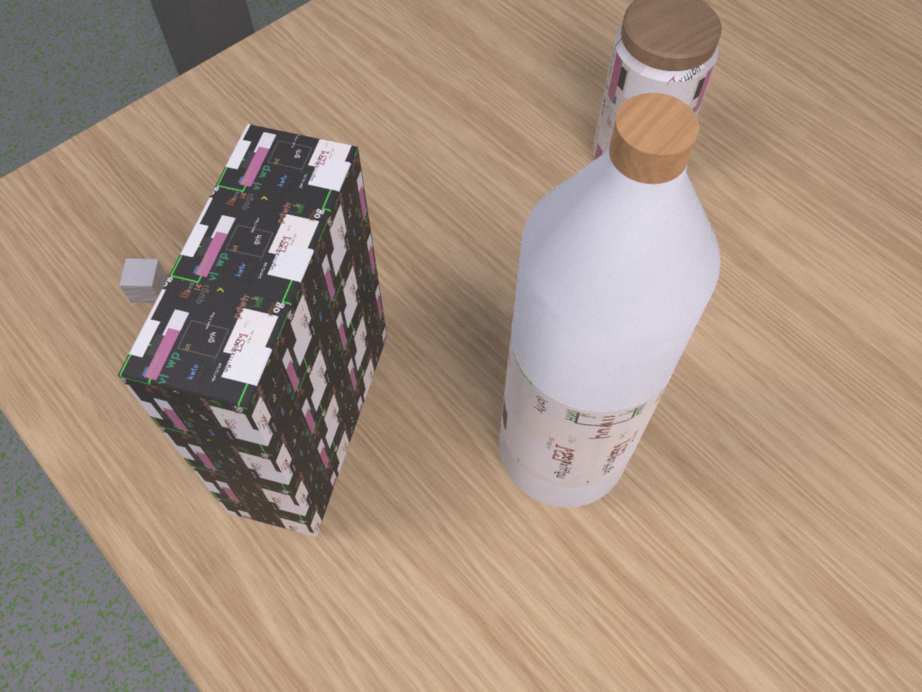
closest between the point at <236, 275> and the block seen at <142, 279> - the point at <236, 275>
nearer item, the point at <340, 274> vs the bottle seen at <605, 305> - the bottle seen at <605, 305>
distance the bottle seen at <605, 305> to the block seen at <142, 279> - 397 mm
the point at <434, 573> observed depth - 533 mm
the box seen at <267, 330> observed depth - 383 mm
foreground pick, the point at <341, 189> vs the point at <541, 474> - the point at <341, 189>
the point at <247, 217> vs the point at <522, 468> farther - the point at <522, 468>
